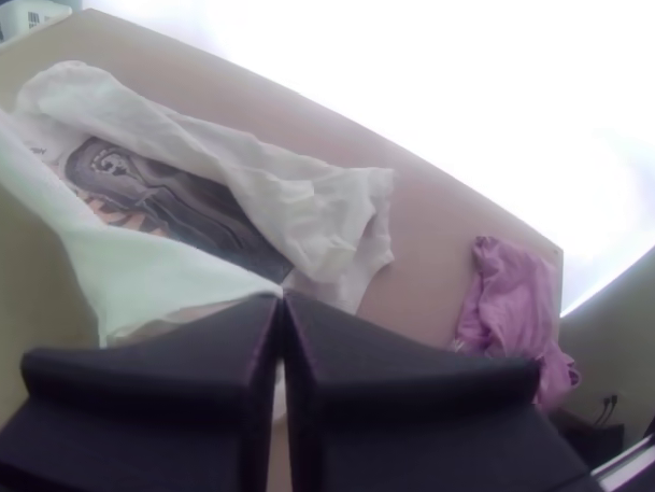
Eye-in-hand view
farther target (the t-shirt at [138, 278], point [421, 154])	point [421, 154]
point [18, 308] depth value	0.29 m
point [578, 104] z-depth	0.55 m
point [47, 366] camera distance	0.03 m
